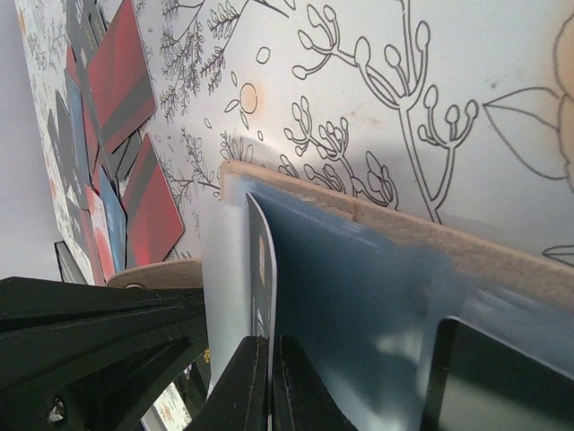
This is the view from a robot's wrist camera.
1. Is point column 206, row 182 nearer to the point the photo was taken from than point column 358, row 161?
No
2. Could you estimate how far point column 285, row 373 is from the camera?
~2.9 inches
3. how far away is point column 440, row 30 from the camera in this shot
~2.6 inches
